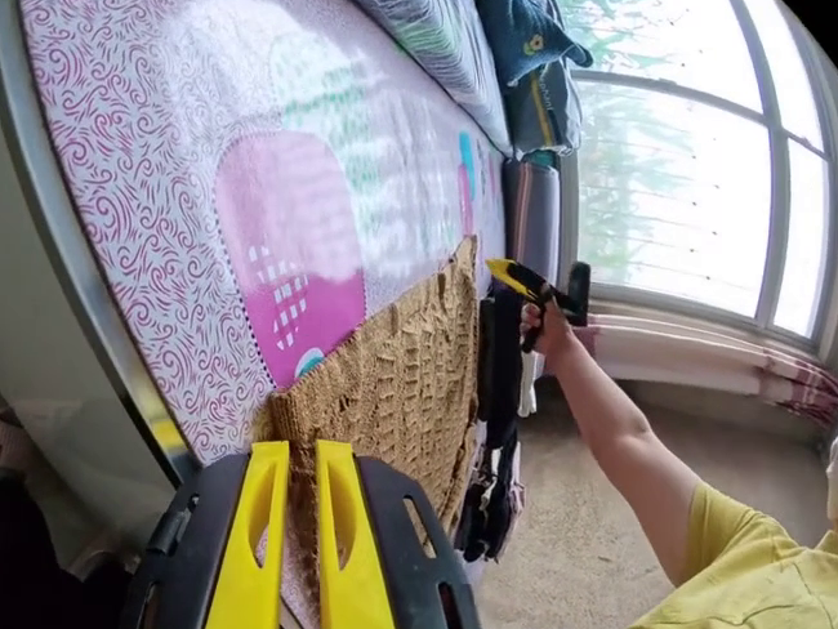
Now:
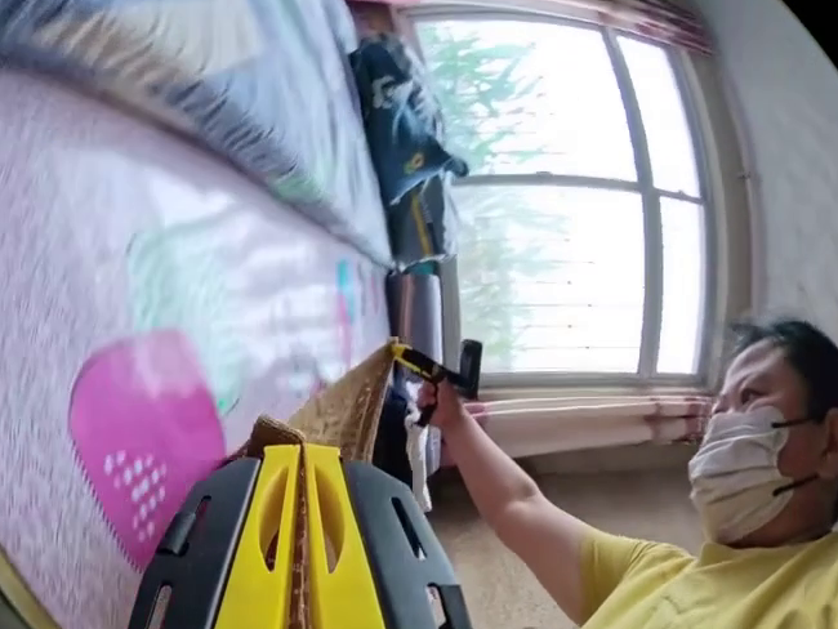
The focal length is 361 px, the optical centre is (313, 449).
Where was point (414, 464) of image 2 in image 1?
[524, 367]
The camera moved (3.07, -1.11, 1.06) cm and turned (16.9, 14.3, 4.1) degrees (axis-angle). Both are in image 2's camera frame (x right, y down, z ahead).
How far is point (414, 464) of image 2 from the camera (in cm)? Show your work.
Same point in image 1: (524, 367)
Lens distortion: too large to triangulate
Depth ≈ 65.9 cm
